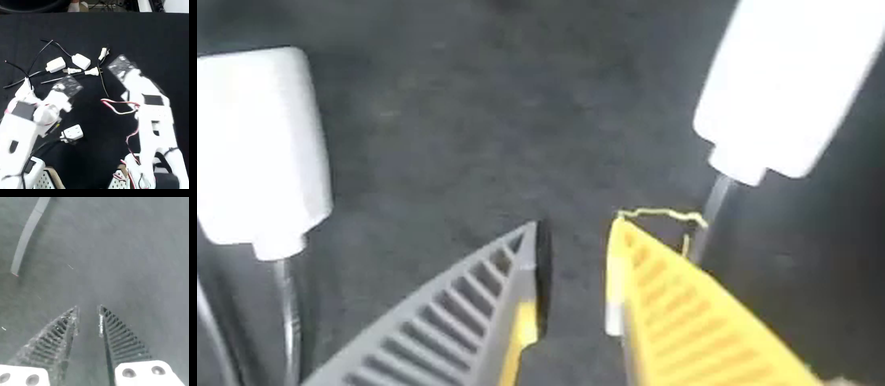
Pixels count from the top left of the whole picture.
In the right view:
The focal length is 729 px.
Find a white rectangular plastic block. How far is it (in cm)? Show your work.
Position in the image: (797, 61)
Edges: (723, 42), (853, 99)
Apparent span = sqrt((853 - 723)^2 + (99 - 42)^2) = 142 px
True span ≈ 3.5 cm
Distance = focal length * true span / apparent span = 729 * 3.5 / 142 = 18.0 cm
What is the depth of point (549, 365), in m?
0.217
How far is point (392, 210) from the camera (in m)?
0.210
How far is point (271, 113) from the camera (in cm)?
18.8
